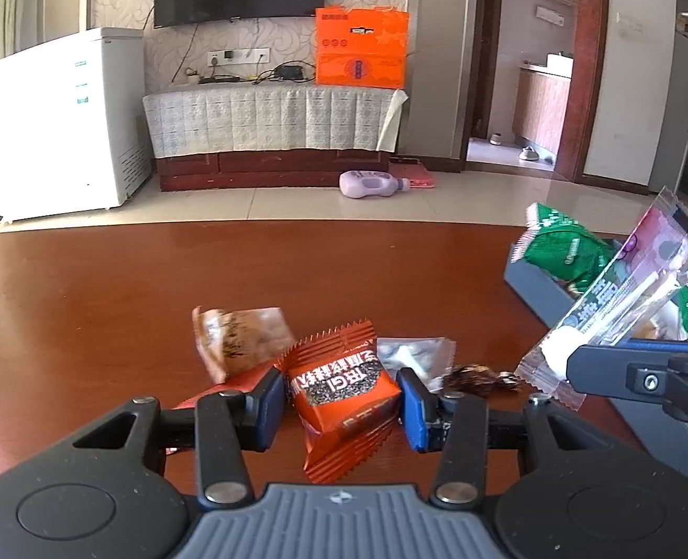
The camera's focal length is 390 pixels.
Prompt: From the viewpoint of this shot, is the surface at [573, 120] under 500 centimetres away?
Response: yes

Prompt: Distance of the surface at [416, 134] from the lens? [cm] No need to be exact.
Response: 213 centimetres

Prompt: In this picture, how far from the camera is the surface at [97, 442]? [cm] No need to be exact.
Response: 7 centimetres

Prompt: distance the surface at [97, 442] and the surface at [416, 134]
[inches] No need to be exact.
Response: 90 inches

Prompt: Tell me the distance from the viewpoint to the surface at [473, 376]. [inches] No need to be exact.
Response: 9 inches

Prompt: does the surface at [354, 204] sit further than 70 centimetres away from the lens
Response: yes

